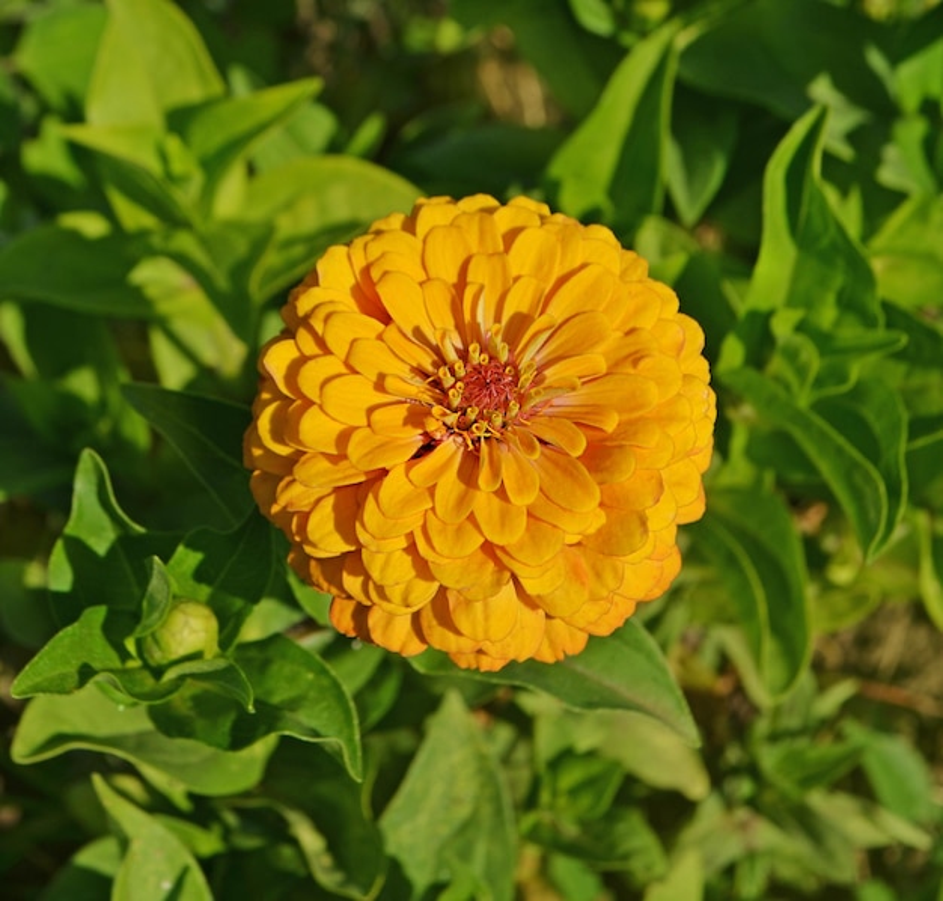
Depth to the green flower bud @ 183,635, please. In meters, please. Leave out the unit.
0.298
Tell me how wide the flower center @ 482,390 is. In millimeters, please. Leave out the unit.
17
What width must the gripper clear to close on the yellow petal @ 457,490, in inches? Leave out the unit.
0.3
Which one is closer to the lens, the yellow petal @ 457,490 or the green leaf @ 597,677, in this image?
yellow petal
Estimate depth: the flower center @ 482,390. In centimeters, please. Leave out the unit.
29.2
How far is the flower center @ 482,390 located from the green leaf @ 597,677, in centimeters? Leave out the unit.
6.2
